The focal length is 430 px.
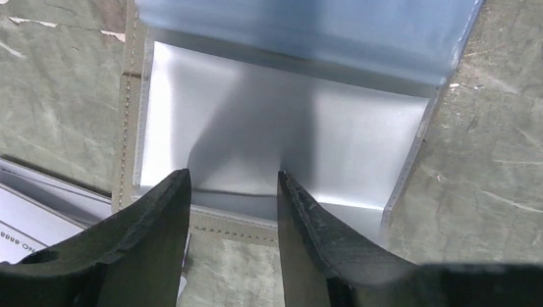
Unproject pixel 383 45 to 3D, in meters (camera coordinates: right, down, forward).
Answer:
(0.032, -0.031, 0.123)

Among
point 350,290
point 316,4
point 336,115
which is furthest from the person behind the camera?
point 336,115

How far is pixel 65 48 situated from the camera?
14.4 cm

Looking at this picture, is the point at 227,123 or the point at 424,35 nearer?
the point at 424,35

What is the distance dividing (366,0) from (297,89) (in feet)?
0.112

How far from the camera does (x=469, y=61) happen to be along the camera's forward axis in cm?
13.2

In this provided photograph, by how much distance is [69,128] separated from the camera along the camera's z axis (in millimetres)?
160

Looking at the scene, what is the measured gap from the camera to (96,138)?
0.528 ft

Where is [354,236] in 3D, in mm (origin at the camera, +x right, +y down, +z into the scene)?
(18, 18, 92)

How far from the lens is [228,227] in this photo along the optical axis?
16.7 centimetres

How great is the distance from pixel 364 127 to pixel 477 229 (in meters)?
0.062

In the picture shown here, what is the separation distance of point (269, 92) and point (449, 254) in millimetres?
96

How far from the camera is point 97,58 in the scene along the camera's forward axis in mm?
145

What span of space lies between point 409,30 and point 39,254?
4.20 inches

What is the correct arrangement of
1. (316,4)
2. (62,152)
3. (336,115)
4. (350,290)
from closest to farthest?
(350,290) → (316,4) → (336,115) → (62,152)

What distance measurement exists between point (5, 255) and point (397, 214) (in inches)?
6.49

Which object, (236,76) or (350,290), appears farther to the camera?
(236,76)

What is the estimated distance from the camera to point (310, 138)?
0.471 ft

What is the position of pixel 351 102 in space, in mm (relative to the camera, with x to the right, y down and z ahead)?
(25, -16, 136)

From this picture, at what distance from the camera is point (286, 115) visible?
14.0cm

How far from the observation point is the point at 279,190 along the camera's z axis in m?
0.140

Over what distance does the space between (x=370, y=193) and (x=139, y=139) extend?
0.282ft

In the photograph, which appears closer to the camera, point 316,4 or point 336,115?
point 316,4
